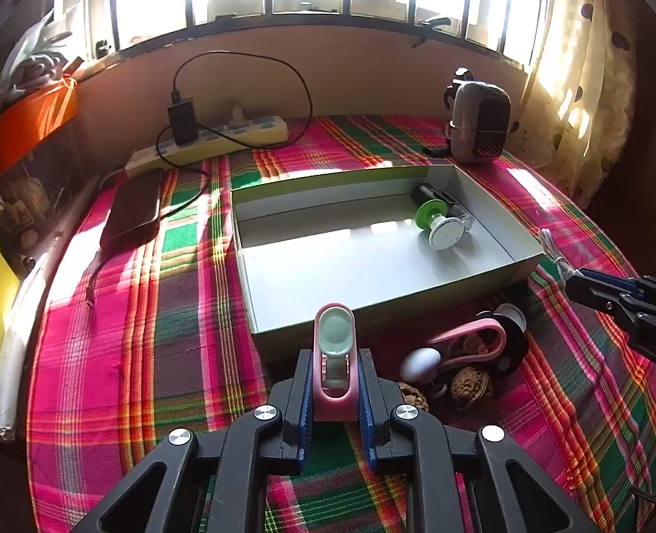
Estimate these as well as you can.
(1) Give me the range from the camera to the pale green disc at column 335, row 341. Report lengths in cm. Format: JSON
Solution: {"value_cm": 11}
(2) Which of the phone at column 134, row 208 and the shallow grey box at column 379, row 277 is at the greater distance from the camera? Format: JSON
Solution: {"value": "phone"}
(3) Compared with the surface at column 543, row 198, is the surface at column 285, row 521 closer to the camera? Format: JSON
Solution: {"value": true}
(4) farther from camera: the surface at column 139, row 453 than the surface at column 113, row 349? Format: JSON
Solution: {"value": false}
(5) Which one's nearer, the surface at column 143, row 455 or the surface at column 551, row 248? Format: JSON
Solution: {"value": "surface at column 143, row 455"}
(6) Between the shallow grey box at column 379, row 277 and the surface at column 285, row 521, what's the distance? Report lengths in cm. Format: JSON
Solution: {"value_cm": 18}
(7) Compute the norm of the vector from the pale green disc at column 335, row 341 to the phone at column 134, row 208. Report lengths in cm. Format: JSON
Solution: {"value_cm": 29}
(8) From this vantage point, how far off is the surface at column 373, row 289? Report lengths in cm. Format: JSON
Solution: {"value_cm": 20}
